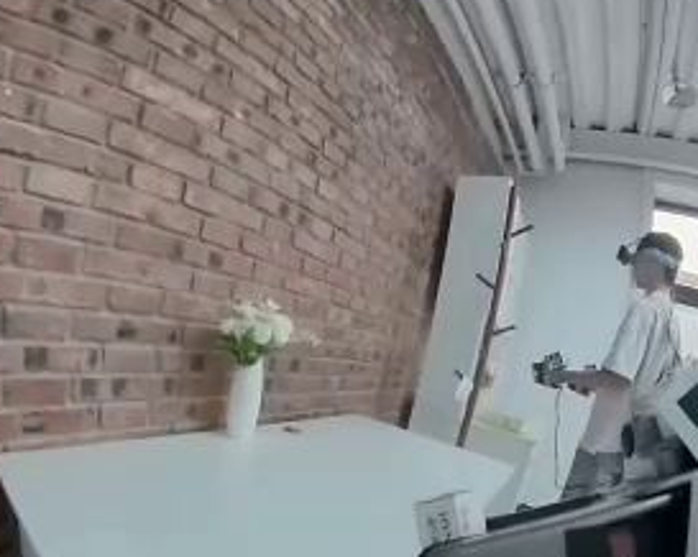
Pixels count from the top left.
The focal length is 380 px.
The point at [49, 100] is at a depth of 0.6 meters.
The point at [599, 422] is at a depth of 1.5 meters.
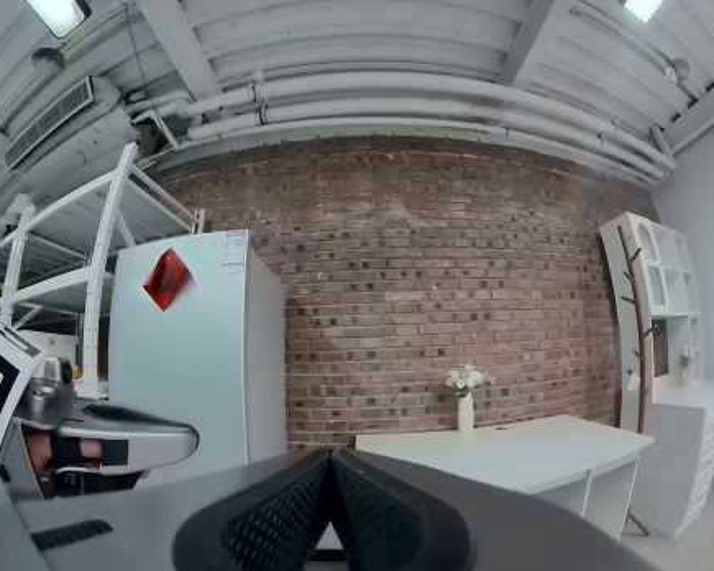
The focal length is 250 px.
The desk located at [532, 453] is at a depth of 0.7 meters.
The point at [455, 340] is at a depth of 1.3 meters.
